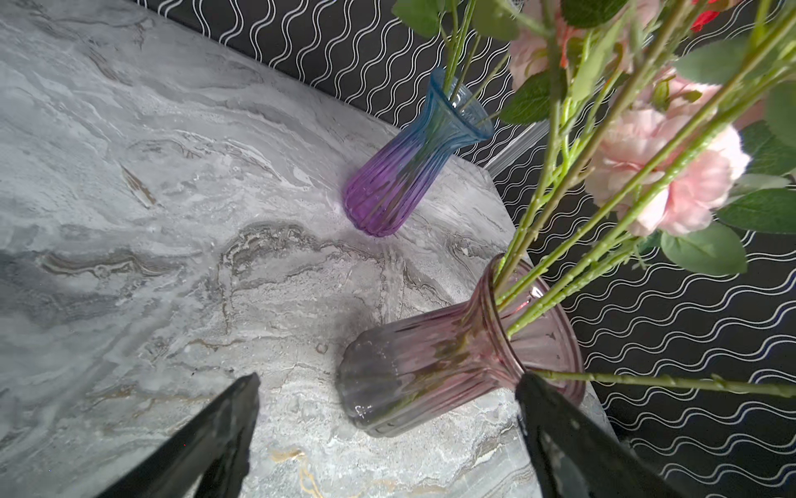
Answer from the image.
is the blue-purple vase @ [413, 159] left of the jaws
A: Yes B: No
Answer:
B: No
In the wrist image, what vertical offset does the blue-purple vase @ [413, 159] have from the end effector's pointing axis (cm)?
Answer:
0.8 cm up
In the direction the fingers point, how far is the blue-purple vase @ [413, 159] ahead of the jaws?
A: 57.0 cm B: 108.3 cm C: 30.0 cm D: 15.8 cm
Answer:
C: 30.0 cm
